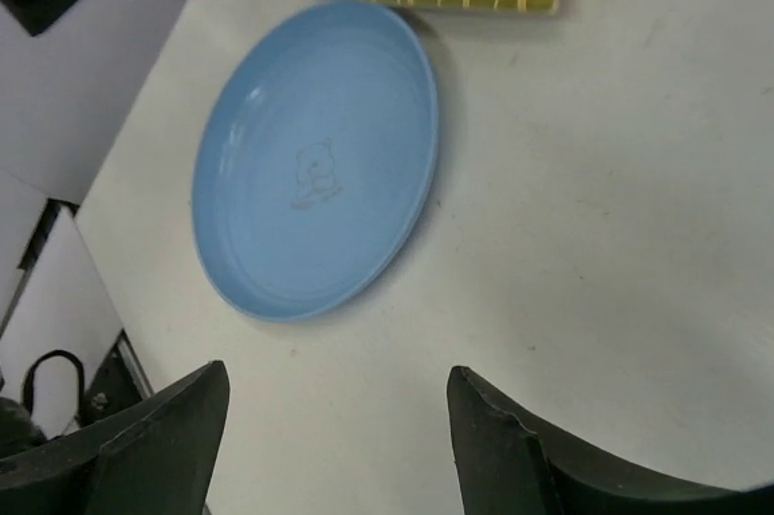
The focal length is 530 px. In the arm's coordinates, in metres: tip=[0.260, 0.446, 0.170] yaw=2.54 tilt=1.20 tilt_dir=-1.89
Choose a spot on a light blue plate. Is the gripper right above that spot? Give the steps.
Light blue plate: at (314, 168)
Spot straight below the gripper: (512, 404)
Gap right in the image ≈ -0.119 m
Gap up in the image ≈ 0.157 m
Image right, in the arm's axes = (cos(yaw), sin(yaw)) = (cos(2.54), sin(2.54)) = (-0.824, 0.566)
Image up, in the arm's axes = (-sin(yaw), cos(yaw)) = (-0.566, -0.824)
Move = gap right × image right + gap up × image up = -0.119 × (-0.824, 0.566) + 0.157 × (-0.566, -0.824) = (0.009, -0.197) m
Target = tip + move = (0.260, 0.446) + (0.009, -0.197) = (0.269, 0.249) m
Distance to move = √(0.009² + (-0.197)²) = 0.197 m
Lined up (within 0.02 m)? 0.197 ≥ 0.02, so no
